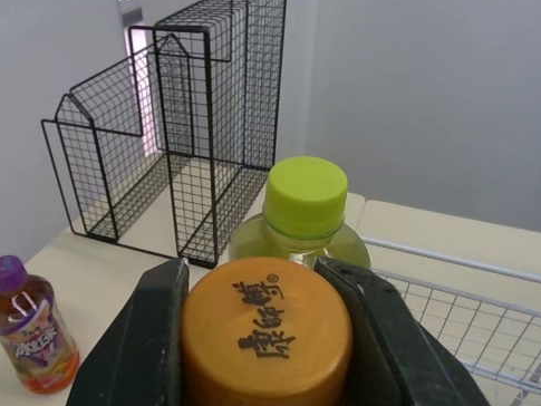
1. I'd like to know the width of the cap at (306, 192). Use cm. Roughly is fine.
3 cm or so.
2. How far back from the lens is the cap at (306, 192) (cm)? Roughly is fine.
Around 15 cm.
